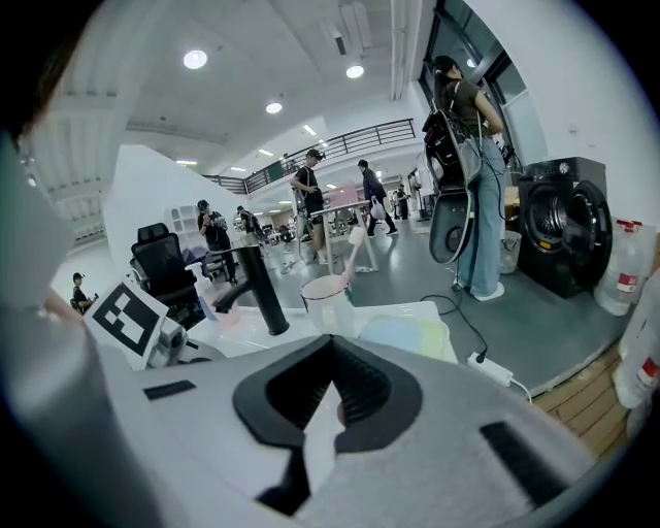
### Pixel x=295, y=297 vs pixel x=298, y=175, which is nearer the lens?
pixel x=295, y=297

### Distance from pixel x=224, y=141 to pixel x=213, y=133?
67 centimetres

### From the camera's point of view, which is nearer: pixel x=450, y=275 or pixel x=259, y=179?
pixel x=450, y=275

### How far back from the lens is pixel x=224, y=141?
509 centimetres

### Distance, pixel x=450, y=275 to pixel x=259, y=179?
761 centimetres

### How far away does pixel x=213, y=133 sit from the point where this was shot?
443 centimetres

